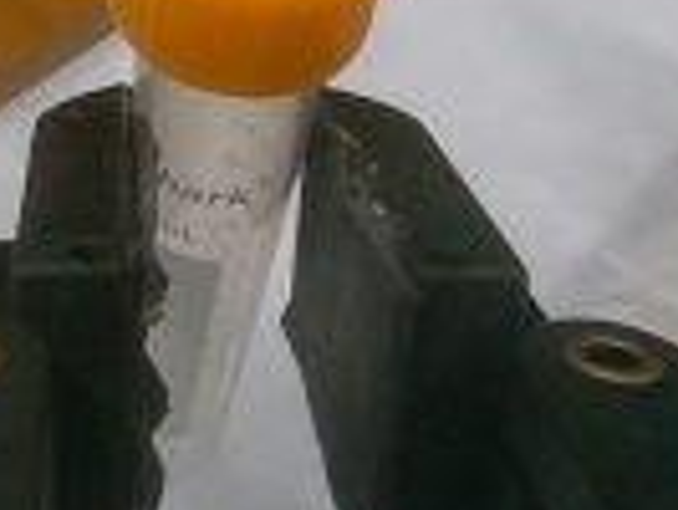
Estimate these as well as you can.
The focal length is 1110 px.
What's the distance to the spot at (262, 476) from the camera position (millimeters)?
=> 230 mm
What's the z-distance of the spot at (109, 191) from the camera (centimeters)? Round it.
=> 8 cm
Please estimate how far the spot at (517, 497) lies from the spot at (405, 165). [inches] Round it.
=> 1 in
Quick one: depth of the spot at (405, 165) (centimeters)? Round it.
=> 9 cm
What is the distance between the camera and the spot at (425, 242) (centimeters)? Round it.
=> 8 cm
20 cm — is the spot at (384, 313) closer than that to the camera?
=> yes
